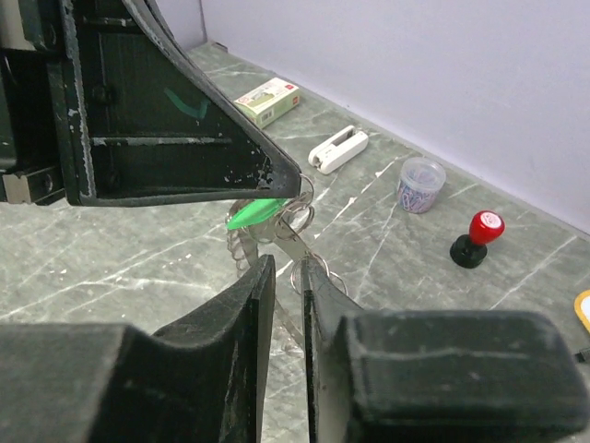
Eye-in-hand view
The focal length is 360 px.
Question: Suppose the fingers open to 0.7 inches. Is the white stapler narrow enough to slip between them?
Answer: no

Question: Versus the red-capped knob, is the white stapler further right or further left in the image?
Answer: left

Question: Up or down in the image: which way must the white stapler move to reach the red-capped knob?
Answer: down

